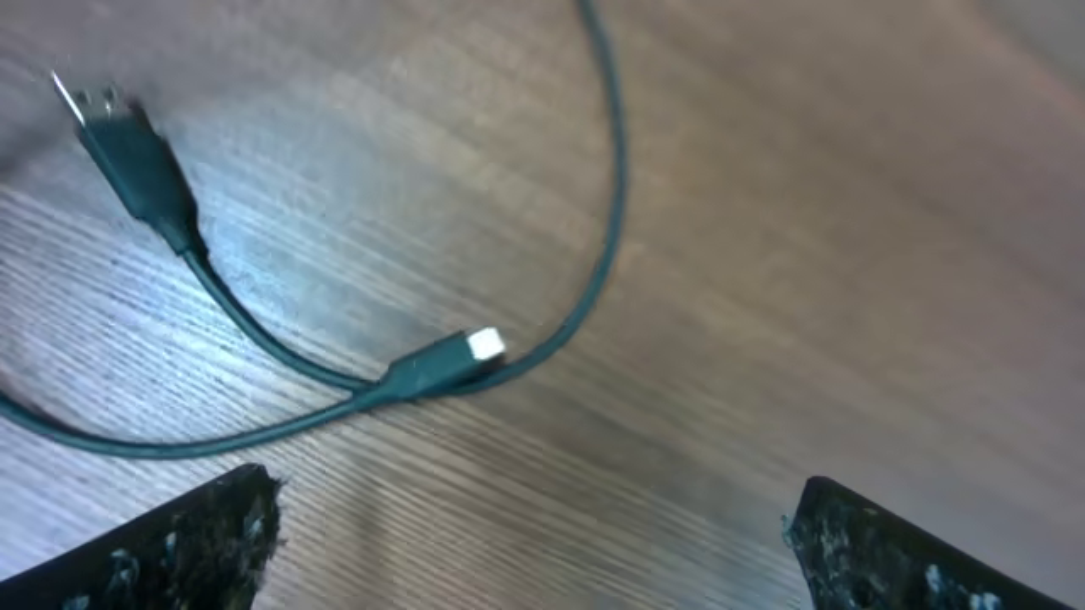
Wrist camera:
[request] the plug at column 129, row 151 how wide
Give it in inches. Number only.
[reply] 0.7
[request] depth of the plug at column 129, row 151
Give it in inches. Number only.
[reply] 5.6
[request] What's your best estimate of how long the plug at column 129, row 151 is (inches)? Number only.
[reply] 2.1
